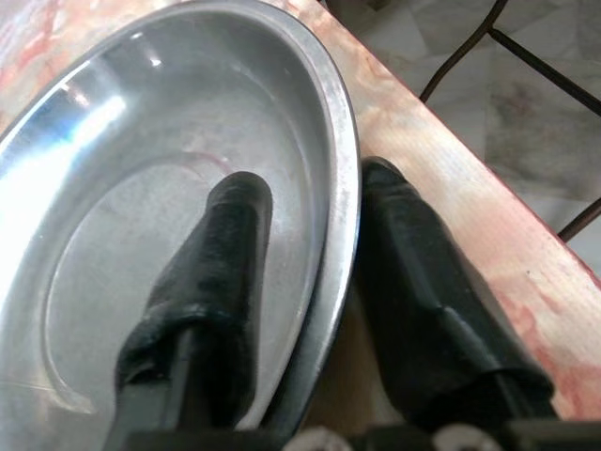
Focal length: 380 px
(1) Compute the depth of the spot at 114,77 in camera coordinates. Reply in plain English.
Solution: The z-distance from the camera to the spot at 114,77 is 17.1 cm.
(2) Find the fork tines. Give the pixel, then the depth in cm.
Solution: I can't tell, because I don't see any fork tines.
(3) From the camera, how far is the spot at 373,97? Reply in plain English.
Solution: The spot at 373,97 appears at a camera distance of 13.3 cm.
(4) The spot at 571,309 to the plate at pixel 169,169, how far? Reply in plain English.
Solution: The estimated distance from the plate at pixel 169,169 to the spot at 571,309 is 14.1 cm.
